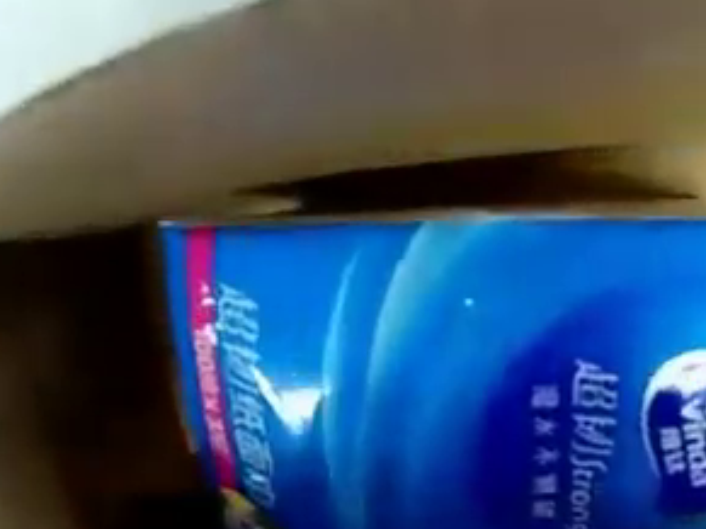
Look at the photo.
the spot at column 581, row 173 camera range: 4 inches
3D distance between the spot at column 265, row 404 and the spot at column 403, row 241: 1 inch
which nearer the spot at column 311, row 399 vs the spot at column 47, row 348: the spot at column 311, row 399
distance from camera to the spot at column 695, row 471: 2 inches
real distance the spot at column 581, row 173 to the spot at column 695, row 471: 3 inches
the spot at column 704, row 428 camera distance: 2 inches
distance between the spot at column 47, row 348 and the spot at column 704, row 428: 5 inches
